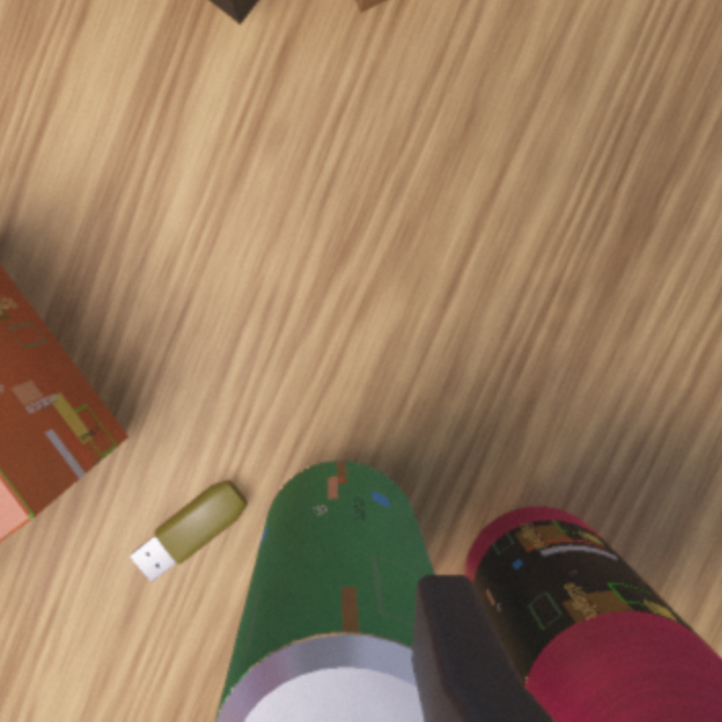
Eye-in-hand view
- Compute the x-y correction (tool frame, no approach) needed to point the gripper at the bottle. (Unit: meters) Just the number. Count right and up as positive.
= [+0.086, -0.053]
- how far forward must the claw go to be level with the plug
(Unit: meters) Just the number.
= 0.136
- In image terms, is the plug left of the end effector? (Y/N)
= Y
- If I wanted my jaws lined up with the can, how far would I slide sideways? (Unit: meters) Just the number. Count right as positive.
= +0.022
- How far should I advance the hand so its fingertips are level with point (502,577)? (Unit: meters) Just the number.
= 0.102
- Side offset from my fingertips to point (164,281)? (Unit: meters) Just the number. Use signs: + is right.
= -0.029
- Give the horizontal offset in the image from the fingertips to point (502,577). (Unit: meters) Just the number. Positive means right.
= +0.078
